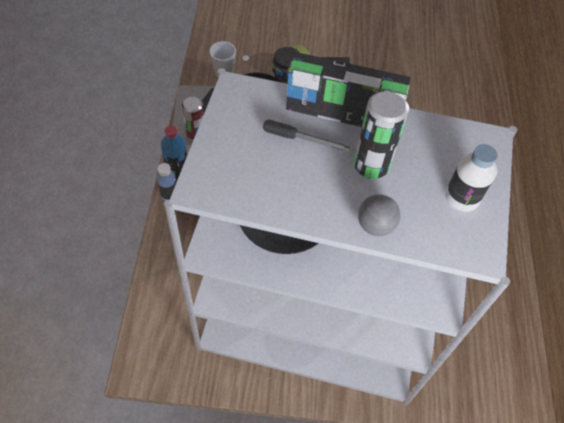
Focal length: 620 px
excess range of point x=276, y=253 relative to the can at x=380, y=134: 0.22 m.
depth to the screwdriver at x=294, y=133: 0.92 m.
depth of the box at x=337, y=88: 0.90 m.
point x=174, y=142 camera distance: 1.50 m.
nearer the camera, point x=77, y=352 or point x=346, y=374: Point x=346, y=374.
